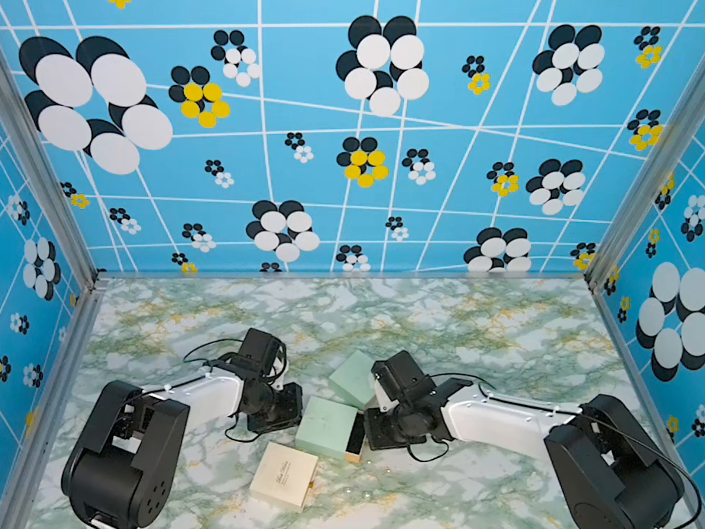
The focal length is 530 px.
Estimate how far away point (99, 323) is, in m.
1.144
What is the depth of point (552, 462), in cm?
52.5
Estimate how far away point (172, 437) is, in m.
0.525
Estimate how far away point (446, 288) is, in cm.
120.6
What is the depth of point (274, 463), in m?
0.904
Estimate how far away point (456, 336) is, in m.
1.119
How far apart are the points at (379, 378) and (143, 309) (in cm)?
60.4
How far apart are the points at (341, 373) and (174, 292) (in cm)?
44.4
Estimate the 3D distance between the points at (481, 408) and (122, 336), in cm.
77.6
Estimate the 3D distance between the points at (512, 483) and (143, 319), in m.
0.801
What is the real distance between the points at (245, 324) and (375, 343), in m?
0.281
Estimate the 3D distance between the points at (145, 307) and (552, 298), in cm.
90.4
